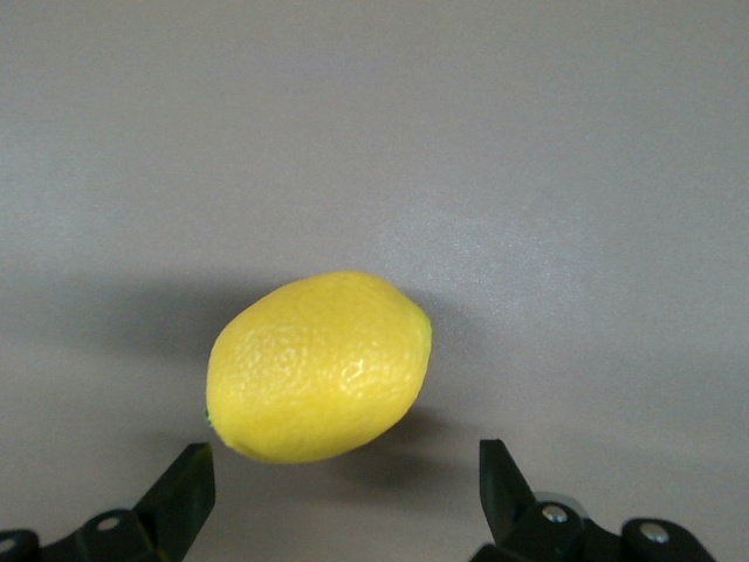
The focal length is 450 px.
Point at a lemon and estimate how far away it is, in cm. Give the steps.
Pixel: (318, 368)
Edges: (206, 395), (430, 339)
Size in the image = sqrt((430 - 206)**2 + (395 - 339)**2) = 231 px
Real size ~ 7.4 cm
Distance = focal length * real size / size in the image = 450 * 7.4 / 231 = 14.4 cm
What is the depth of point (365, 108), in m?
0.185
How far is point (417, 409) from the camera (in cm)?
18.5
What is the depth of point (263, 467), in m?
0.186
